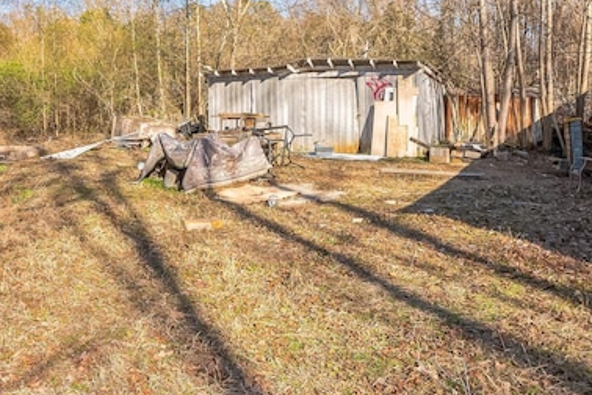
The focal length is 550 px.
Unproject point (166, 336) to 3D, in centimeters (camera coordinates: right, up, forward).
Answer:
(-88, -94, 369)

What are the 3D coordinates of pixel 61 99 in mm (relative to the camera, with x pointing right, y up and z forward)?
(-7832, 3273, 17825)

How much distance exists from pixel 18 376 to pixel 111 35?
16.8 metres

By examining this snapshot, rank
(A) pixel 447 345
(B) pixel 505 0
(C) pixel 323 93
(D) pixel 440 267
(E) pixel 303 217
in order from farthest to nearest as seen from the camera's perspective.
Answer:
(B) pixel 505 0
(C) pixel 323 93
(E) pixel 303 217
(D) pixel 440 267
(A) pixel 447 345

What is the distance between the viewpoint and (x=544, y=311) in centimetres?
417

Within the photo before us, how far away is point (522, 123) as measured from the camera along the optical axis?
16571mm

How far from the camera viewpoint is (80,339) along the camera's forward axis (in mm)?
3603

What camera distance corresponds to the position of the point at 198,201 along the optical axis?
7978mm

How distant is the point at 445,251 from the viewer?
570 centimetres

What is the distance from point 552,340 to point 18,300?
3.82 m

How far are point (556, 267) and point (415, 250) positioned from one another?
1280 millimetres

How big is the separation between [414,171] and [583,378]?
7.98 metres

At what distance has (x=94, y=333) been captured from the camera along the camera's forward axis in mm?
3706

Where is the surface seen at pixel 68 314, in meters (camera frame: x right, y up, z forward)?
(-1.70, -0.87, 4.00)

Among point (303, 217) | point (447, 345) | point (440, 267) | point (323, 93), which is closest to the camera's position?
point (447, 345)

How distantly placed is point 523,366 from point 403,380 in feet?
2.45

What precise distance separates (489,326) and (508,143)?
44.7 ft

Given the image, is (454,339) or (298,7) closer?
(454,339)

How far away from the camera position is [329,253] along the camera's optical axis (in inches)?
223

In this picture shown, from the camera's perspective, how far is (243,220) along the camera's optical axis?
6.99 metres

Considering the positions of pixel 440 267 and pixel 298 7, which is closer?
pixel 440 267

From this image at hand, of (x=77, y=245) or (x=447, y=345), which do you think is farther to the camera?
(x=77, y=245)

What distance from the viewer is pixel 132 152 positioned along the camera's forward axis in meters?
13.2
